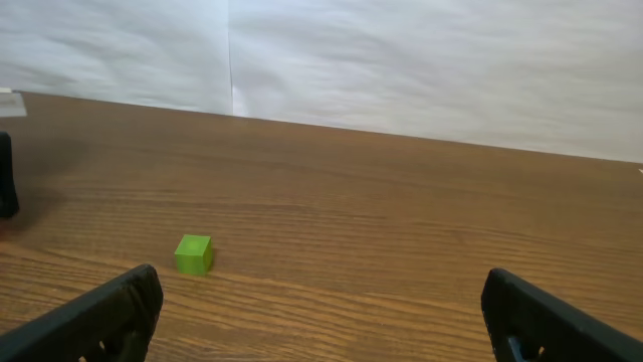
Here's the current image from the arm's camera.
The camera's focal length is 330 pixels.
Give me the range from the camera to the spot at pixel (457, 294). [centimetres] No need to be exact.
32 cm
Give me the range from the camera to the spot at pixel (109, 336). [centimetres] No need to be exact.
8 cm
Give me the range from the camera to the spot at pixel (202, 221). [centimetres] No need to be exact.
38 cm
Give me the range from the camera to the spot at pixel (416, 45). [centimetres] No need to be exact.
54 cm
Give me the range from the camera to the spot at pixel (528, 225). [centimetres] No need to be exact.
42 cm
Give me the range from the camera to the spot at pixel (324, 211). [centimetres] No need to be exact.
41 cm
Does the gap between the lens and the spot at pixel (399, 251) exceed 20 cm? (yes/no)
Yes
